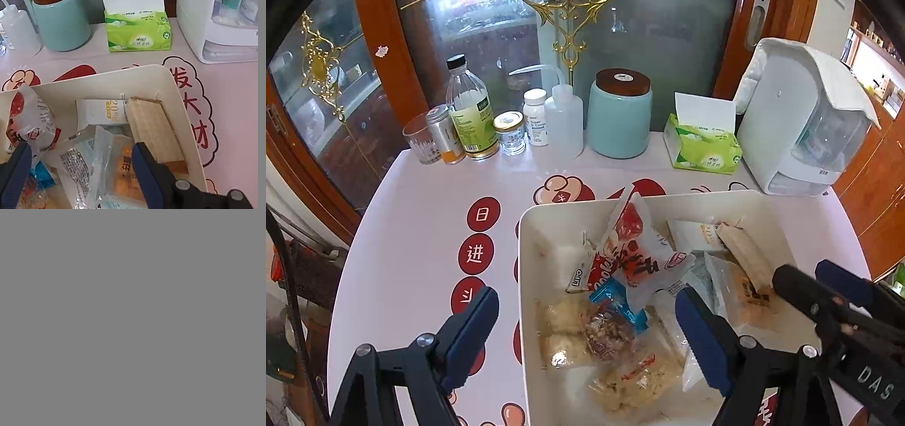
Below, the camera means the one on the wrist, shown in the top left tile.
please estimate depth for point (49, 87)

About 25.9 centimeters.

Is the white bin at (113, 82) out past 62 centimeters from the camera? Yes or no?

No.

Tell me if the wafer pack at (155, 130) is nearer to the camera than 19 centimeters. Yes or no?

No.

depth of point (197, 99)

About 34.0 centimeters.

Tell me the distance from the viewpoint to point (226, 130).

About 31.1 centimeters.

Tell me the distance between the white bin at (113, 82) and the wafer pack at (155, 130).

About 8.8 centimeters.

